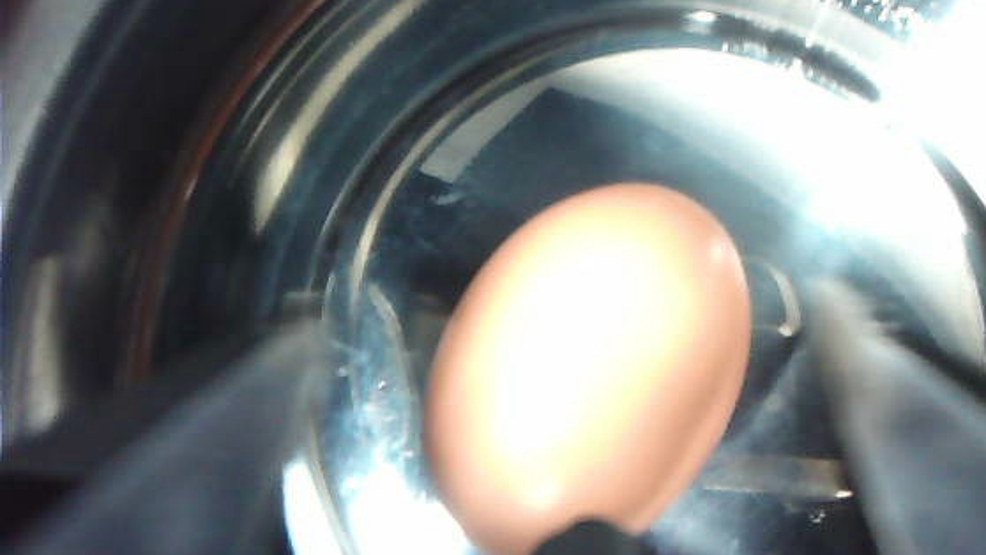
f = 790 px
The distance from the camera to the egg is 10 centimetres.
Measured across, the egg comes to 4 centimetres.
